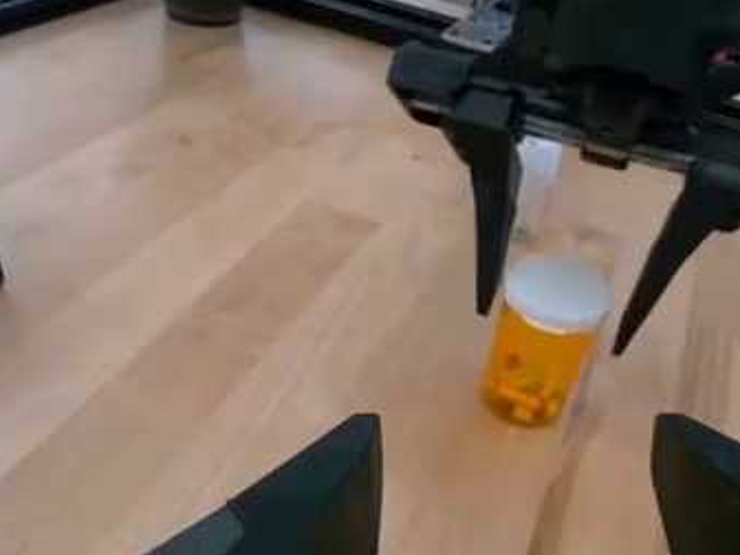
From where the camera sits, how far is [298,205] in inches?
17.29

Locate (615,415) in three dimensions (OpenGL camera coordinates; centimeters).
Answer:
(11.5, -6.5, -32.2)

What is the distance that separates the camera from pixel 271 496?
7.6 centimetres

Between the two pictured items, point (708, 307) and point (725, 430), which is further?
point (708, 307)

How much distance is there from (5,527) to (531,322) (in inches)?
7.94

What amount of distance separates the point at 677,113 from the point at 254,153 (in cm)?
29.4

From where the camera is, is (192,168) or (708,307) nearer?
(708,307)

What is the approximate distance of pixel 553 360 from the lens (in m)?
0.284

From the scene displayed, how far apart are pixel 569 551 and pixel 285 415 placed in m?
0.128

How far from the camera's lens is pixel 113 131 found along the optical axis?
1.598 feet

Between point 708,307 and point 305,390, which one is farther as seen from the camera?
point 708,307

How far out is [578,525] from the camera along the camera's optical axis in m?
0.271

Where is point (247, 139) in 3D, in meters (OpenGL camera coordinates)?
(-0.081, 0.092, -0.499)

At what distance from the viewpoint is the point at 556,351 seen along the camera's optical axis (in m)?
0.281

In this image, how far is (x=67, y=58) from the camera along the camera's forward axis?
56.5 cm

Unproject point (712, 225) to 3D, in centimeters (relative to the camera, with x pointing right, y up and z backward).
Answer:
(12.9, 2.0, -25.8)

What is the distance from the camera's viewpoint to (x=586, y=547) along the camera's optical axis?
26.3cm

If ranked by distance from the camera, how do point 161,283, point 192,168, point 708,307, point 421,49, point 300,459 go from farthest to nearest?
1. point 192,168
2. point 708,307
3. point 161,283
4. point 421,49
5. point 300,459

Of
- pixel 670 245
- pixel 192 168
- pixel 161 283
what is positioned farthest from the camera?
pixel 192 168

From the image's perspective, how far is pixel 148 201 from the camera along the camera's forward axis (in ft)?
1.393

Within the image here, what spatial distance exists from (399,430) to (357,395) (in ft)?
0.087

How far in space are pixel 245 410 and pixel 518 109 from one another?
0.548 ft

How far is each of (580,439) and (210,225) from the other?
23.2cm
